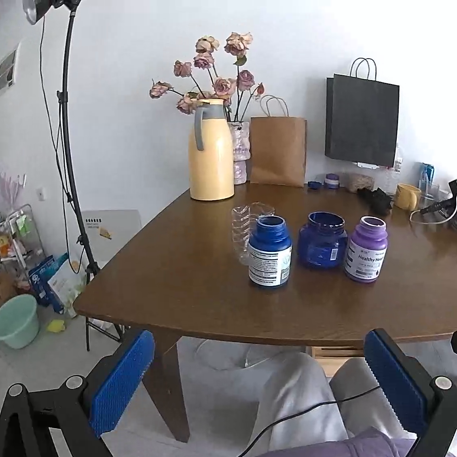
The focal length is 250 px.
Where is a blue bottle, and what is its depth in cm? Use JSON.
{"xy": [269, 254], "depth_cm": 33.4}
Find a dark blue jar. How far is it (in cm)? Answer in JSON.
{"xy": [322, 242], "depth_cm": 38.3}
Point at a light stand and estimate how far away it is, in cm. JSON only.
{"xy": [74, 190], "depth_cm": 69.9}
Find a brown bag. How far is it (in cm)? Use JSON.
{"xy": [278, 152], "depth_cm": 84.6}
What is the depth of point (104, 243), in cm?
120.0
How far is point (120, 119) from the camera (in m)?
0.861
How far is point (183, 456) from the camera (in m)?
0.652
